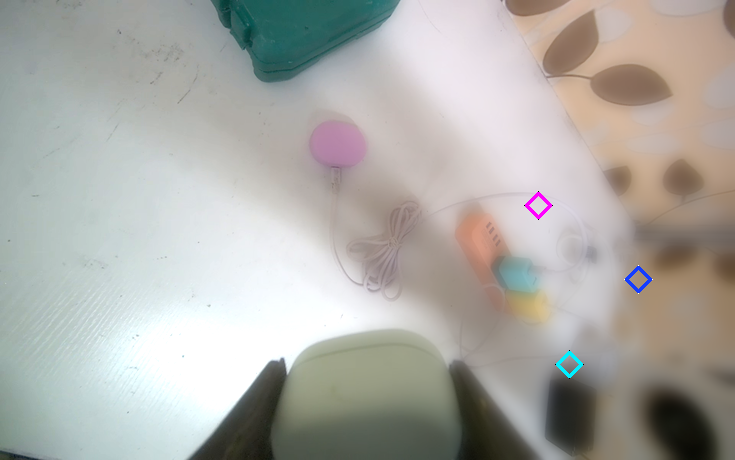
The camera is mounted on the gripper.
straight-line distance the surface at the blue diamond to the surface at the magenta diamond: 465 millimetres.
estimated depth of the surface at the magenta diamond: 462 millimetres.
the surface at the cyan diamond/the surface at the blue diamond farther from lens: The surface at the blue diamond.
